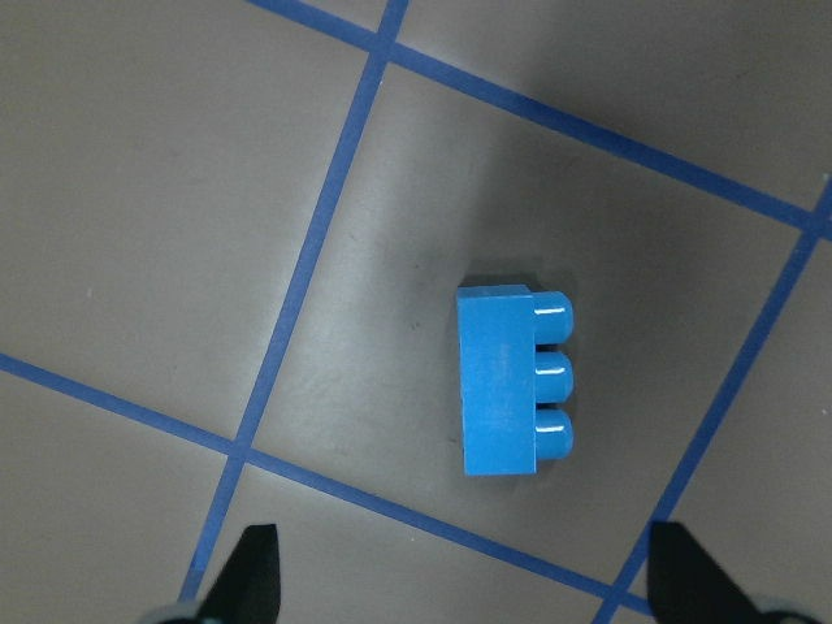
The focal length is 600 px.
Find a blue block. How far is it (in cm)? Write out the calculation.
Location: (510, 432)
Edge pixels: (460, 382), (573, 377)
Size in pixels = sqrt((573 - 460)^2 + (382 - 377)^2) = 113 px
Physical size: about 5.9 cm
Distance from the camera = focal length * physical size / size in pixels = 600 * 5.9 / 113 = 31.3 cm
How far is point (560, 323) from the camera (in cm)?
30.2
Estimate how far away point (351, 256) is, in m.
0.325
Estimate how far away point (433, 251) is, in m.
0.323
